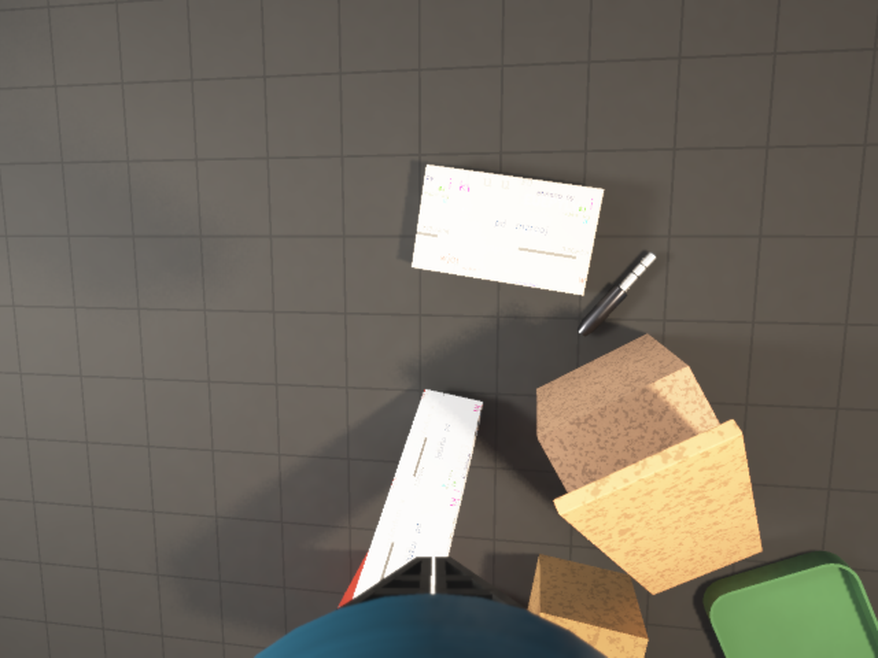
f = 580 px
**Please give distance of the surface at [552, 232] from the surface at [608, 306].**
62 millimeters.

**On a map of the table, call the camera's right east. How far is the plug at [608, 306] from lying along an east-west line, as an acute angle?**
50 degrees.

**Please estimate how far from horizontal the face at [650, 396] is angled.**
0 degrees.

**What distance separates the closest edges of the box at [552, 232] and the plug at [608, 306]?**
13 millimeters.

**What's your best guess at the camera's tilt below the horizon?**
78 degrees.

